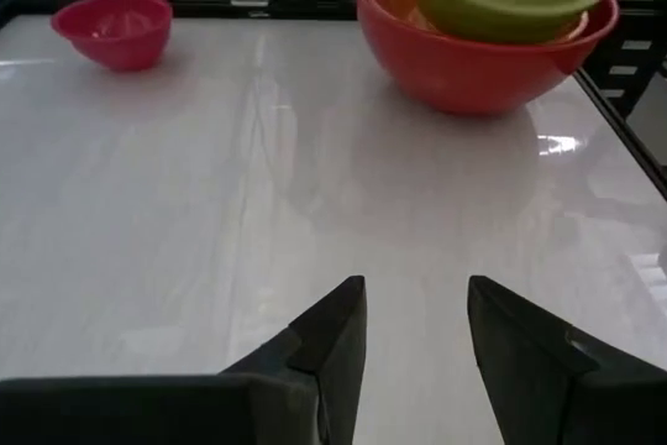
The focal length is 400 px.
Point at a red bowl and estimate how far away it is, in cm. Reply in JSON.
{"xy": [471, 78], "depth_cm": 34.0}
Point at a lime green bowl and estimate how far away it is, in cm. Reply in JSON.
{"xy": [523, 22], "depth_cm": 31.2}
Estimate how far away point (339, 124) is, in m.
0.41
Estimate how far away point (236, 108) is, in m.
0.41
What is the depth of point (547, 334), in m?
0.07
